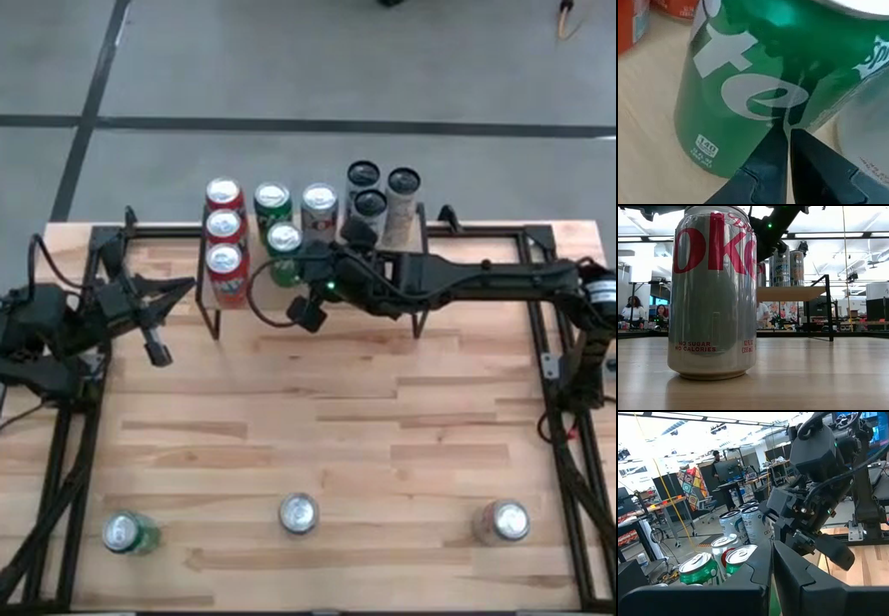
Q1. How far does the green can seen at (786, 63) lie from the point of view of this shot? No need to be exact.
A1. 9 cm

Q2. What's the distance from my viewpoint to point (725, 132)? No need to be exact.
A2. 13 cm

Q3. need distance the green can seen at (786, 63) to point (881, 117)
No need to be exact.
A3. 9 cm

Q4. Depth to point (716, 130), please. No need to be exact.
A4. 13 cm

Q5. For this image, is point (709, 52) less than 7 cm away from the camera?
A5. no

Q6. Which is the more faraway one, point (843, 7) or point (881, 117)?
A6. point (881, 117)

